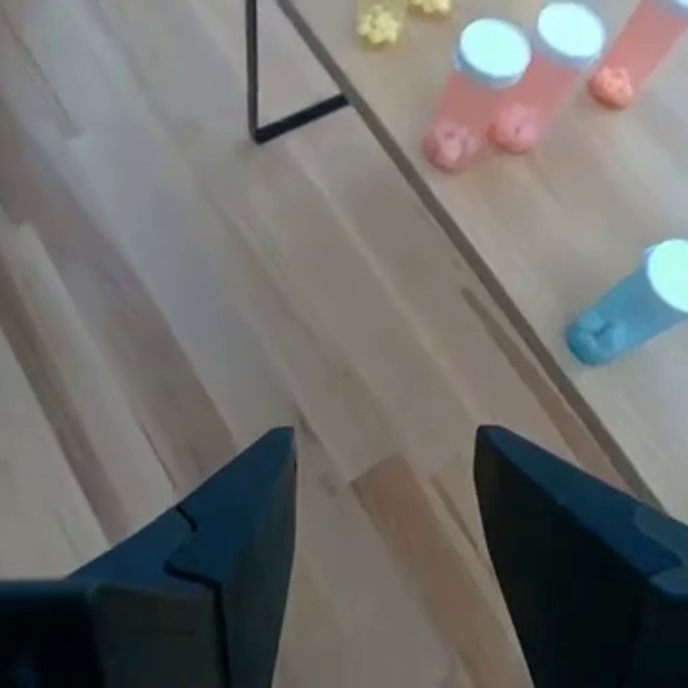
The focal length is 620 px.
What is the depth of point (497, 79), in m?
0.219
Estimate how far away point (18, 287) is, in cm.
38.3
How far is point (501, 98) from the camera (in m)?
0.231
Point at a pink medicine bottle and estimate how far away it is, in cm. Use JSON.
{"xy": [492, 46], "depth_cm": 22.1}
